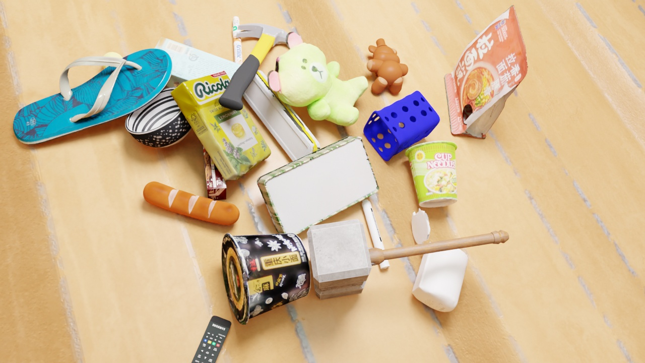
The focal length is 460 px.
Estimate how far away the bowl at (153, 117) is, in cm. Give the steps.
Opposite edges: (124, 124), (175, 88)
Actual size ≈ 11.0 cm
Apparent size = sqrt((175 - 124)^2 + (124 - 88)^2) = 62 px
Distance from the camera = focal length * actual size / apparent size = 460 * 11.0 / 62 = 81.6 cm
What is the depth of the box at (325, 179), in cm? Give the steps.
Opposite edges: (267, 210), (370, 163)
Actual size ≈ 19.9 cm
Apparent size = sqrt((370 - 267)^2 + (210 - 163)^2) = 113 px
Distance from the camera = focal length * actual size / apparent size = 460 * 19.9 / 113 = 81.0 cm
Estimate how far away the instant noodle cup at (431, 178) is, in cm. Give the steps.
Opposite edges: (431, 141), (431, 207)
Actual size ≈ 12.5 cm
Apparent size = 207 - 141 = 66 px
Distance from the camera = focal length * actual size / apparent size = 460 * 12.5 / 66 = 87.1 cm
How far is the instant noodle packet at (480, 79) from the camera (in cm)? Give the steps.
Opposite edges: (519, 26), (450, 128)
Actual size ≈ 24.5 cm
Apparent size = sqrt((519 - 450)^2 + (128 - 26)^2) = 123 px
Distance from the camera = focal length * actual size / apparent size = 460 * 24.5 / 123 = 91.6 cm
